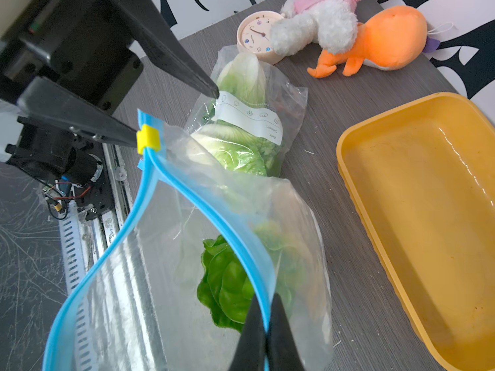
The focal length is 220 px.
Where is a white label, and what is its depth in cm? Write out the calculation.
Position in the image: (258, 121)
Endpoints: (215, 104), (282, 130)
Size in pixels = √((282 - 215)² + (130 - 104)²) = 72 px
Physical size ≈ 12.3 cm
Distance from the camera = focal length · physical size / size in pixels = 220 · 12.3 / 72 = 37.6 cm
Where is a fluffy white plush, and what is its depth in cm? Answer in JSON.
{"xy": [324, 25], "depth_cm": 41.0}
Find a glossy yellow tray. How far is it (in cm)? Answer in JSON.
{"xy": [494, 273], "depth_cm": 34.3}
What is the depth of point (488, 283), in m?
0.340
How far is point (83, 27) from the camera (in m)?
0.132
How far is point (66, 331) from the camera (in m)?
0.096
